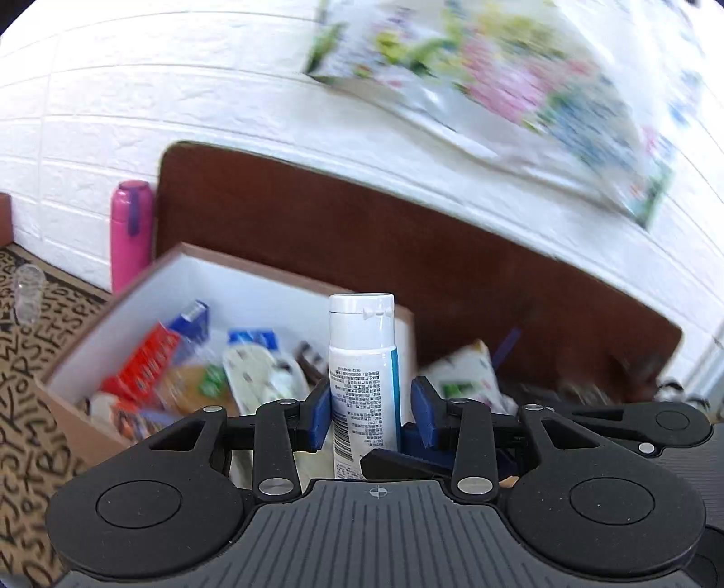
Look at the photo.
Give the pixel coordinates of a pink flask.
(131,235)

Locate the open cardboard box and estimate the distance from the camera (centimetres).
(150,290), 32.3 cm

